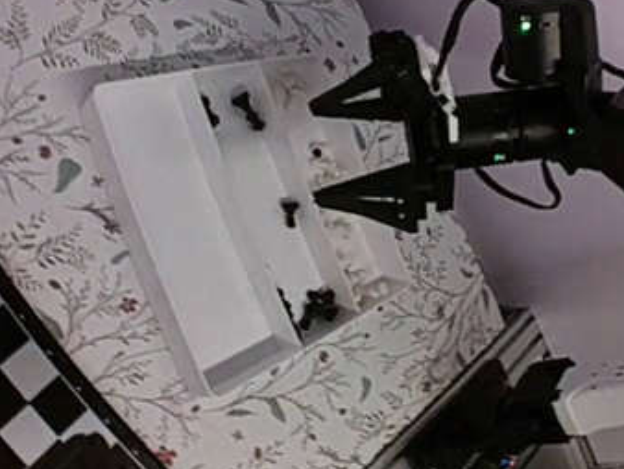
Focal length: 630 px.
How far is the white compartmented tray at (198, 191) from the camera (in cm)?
57.7
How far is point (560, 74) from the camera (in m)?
0.44
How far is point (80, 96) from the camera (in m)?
0.49
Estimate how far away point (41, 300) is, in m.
0.41
